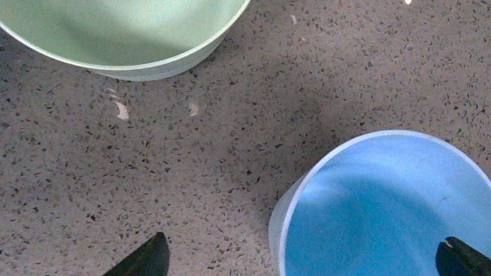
wrist view, how much up or down to line the jaws with the mint-green bowl at x=121, y=11 in centimeters?
Up by 5.3 cm.

The gripper must shift which way to line up with the mint-green bowl at x=121, y=11, left or right?
Left.

With 5 cm more along my pointing direction, would I still be short of the mint-green bowl at x=121, y=11?
Yep.

